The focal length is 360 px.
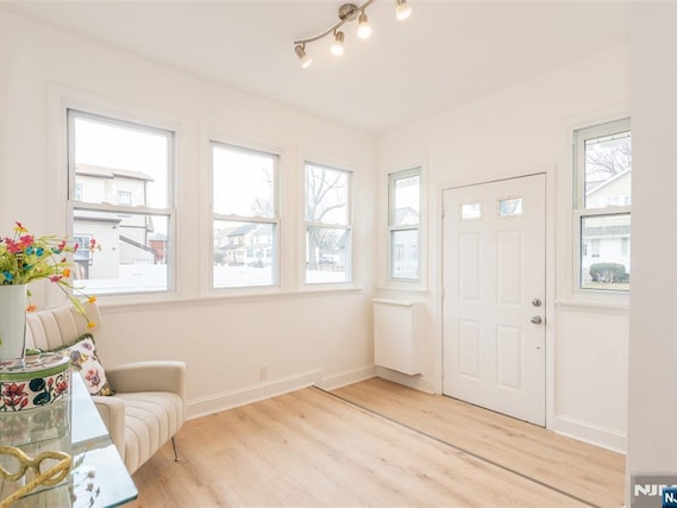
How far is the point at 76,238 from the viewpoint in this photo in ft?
7.88

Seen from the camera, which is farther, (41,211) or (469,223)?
(469,223)

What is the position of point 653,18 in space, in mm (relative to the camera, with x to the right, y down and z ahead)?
(1135, -850, 1354)

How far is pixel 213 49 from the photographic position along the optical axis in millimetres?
2515

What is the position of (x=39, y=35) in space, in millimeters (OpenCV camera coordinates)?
(-1865, -1367, 2209)

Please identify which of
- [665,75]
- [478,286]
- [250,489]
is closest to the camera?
[665,75]

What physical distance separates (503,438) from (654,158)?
214cm

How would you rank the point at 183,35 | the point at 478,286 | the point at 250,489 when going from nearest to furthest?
the point at 250,489 < the point at 183,35 < the point at 478,286

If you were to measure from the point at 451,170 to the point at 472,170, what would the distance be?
218 millimetres

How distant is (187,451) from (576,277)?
299cm

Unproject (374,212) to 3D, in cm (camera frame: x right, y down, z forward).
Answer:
(41, -48, 422)

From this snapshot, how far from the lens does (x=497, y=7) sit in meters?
2.15

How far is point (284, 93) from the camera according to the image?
125 inches

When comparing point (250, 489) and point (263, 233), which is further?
point (263, 233)

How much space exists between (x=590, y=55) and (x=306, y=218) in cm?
257

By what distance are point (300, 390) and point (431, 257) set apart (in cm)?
182

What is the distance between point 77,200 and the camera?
2.39 metres

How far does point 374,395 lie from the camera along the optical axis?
3.56 meters

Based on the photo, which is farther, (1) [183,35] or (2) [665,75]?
(1) [183,35]

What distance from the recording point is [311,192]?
372cm

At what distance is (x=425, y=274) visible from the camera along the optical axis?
3709mm

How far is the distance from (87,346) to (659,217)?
2.80 m

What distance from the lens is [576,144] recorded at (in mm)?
2783
